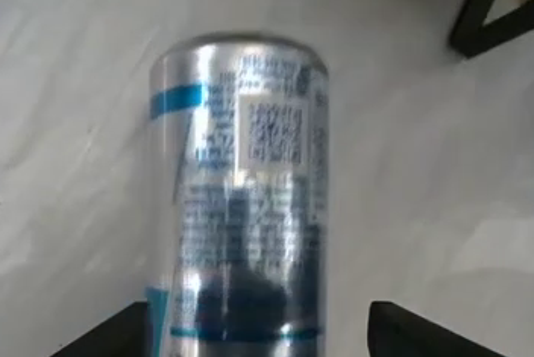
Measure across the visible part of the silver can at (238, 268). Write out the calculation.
True span ~ 4.4 cm
Edge pixels: (149, 266), (323, 271)
Span in the image = sqrt((323 - 149)**2 + (271 - 266)**2) = 174 px
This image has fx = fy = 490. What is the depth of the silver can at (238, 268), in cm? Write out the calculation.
Depth = focal length * true span / span in the image = 490 * 4.4 / 174 = 12.4 cm
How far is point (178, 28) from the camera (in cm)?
16.9
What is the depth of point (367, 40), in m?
0.190
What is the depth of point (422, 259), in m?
0.197
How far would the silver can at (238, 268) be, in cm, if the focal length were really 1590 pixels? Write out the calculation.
Depth = focal length * true span / span in the image = 1590 * 4.4 / 174 = 40.2 cm
